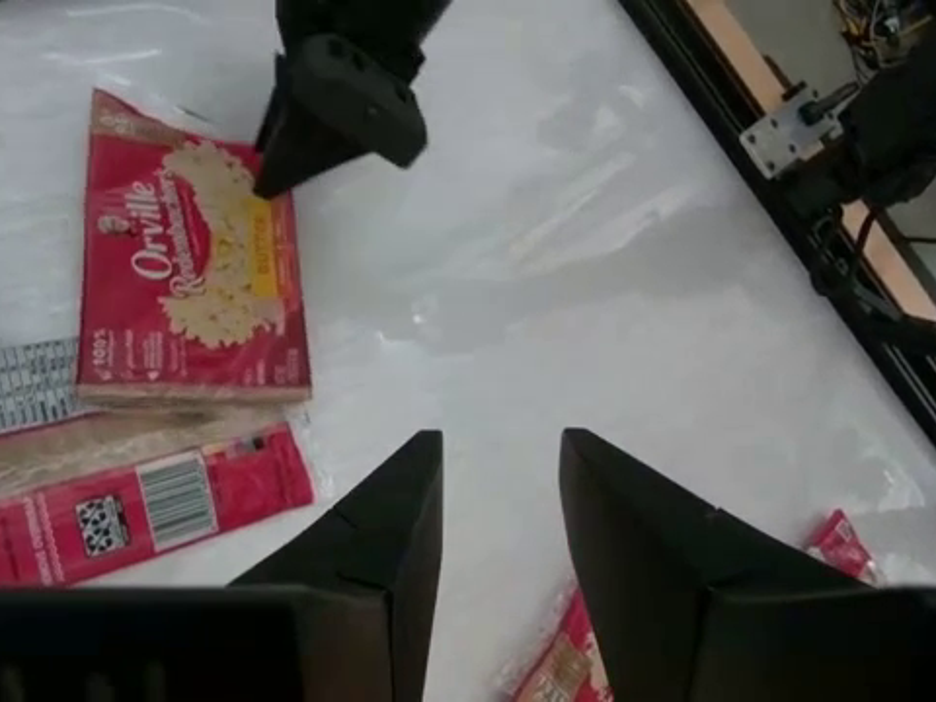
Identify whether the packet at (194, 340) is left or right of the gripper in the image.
left
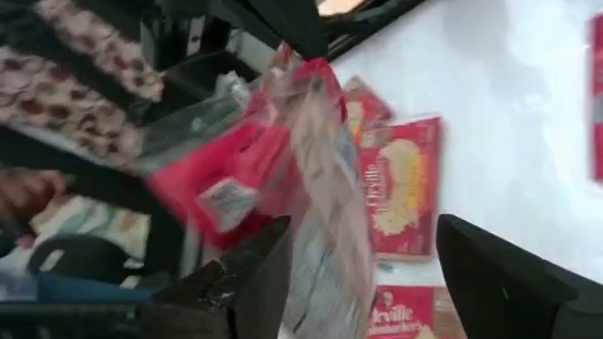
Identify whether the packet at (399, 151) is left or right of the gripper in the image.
right
